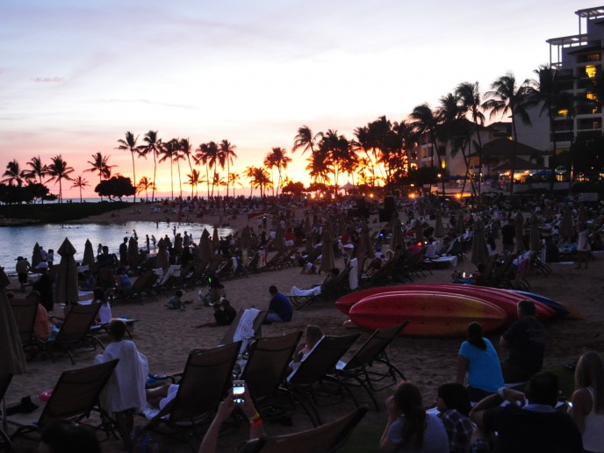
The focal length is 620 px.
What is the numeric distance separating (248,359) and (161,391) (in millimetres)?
1111

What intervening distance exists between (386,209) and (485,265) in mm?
33787

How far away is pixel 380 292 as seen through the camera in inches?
442

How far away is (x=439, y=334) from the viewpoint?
33.9ft

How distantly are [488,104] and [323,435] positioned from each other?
6316 cm

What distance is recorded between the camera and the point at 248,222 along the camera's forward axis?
6915cm

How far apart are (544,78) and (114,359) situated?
63.8m

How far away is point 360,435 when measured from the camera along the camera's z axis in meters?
5.86

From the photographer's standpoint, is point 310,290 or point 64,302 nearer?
point 64,302

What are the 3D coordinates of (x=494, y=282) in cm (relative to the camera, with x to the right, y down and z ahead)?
(436, 126, 1417)

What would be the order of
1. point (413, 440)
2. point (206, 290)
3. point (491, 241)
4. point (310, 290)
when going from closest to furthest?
point (413, 440), point (310, 290), point (206, 290), point (491, 241)

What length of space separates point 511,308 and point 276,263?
1541cm

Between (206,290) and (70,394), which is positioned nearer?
(70,394)

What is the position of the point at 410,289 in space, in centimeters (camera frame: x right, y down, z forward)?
(191, 111, 1101)

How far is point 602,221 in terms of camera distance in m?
32.2

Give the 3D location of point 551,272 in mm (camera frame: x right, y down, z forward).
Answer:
(7123, 1311, 17898)

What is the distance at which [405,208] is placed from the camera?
59619mm

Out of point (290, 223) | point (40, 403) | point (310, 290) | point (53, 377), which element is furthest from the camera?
point (290, 223)

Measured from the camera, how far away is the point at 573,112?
63489 millimetres

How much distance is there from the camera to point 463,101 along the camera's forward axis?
6686 centimetres

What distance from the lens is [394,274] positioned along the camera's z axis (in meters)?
17.5

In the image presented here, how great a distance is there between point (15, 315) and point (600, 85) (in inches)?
2126

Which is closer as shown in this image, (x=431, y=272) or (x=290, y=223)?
(x=431, y=272)
